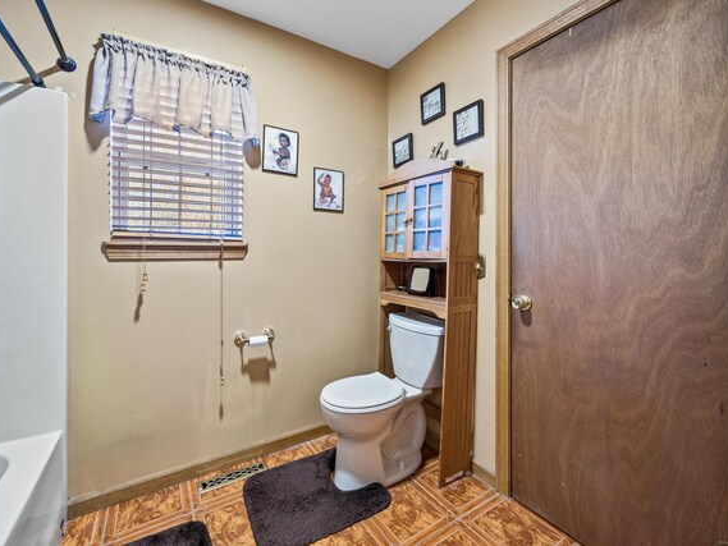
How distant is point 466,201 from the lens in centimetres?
162

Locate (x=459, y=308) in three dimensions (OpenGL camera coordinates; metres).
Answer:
(0.47, -0.18, -1.63)

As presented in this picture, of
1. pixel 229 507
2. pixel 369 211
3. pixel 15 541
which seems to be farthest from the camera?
pixel 369 211

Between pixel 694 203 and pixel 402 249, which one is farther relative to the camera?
pixel 402 249

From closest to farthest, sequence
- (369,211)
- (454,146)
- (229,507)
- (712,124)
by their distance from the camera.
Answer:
(712,124) < (229,507) < (454,146) < (369,211)

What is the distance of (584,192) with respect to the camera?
130 centimetres

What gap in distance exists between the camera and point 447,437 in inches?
64.1

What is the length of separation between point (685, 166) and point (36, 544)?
2357 millimetres

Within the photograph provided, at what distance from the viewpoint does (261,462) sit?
5.91 ft

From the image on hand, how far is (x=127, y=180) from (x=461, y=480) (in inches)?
85.1

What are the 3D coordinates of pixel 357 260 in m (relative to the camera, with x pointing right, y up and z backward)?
(-0.05, 0.08, -2.15)

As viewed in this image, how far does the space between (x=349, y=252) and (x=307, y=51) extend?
121cm

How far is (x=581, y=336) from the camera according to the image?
1.33 m

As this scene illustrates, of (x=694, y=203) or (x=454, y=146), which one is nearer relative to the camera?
(x=694, y=203)

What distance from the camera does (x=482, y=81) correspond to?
1650mm

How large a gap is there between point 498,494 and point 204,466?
58.0 inches

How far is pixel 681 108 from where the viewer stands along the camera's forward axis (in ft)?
3.51

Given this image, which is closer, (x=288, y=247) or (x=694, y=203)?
(x=694, y=203)

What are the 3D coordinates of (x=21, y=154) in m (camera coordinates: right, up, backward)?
(-1.31, 0.45, -1.22)

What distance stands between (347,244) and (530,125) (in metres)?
1.15

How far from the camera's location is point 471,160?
172cm

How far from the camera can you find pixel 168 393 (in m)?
1.59

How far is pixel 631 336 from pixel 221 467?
6.40ft
